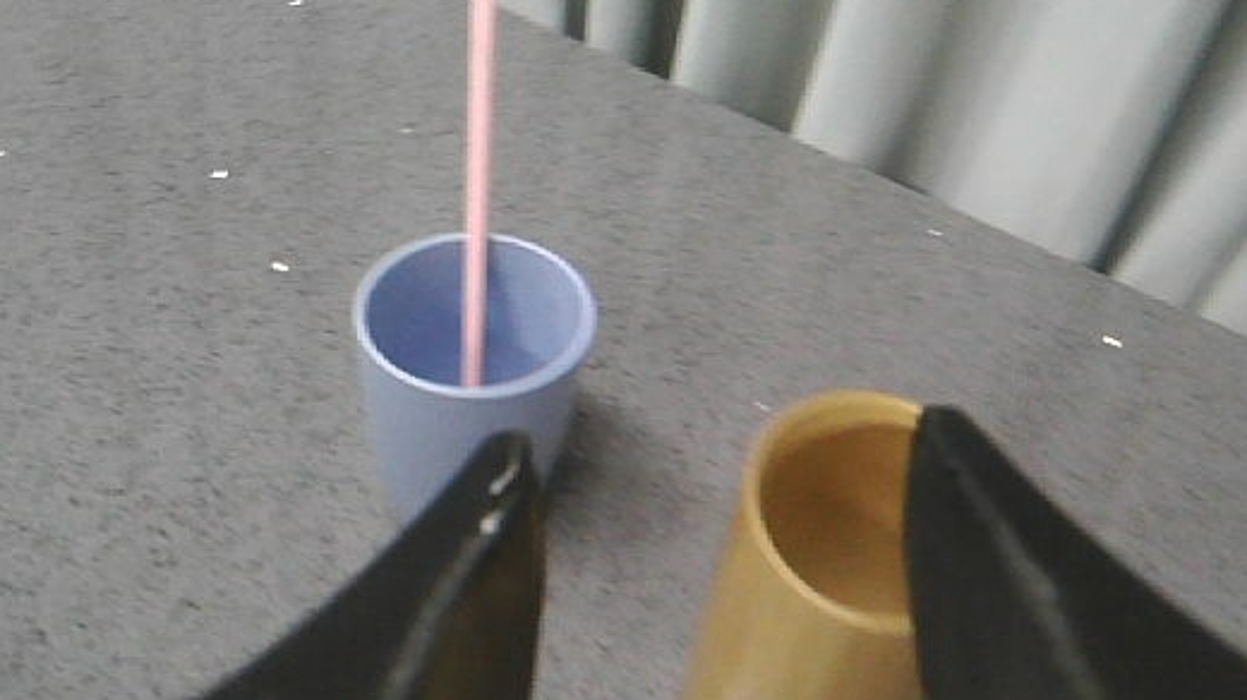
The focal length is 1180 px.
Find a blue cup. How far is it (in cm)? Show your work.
Pixel: (430, 423)
Edges: (364, 392), (594, 335)
Size in pixels = √((594 − 364)² + (392 − 335)²) = 237 px
True size ≈ 7.8 cm
Depth = focal length × true size / size in pixels = 1180 × 7.8 / 237 = 38.8 cm
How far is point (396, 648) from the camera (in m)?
0.075
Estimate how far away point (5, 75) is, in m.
0.616
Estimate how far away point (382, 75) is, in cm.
67.4
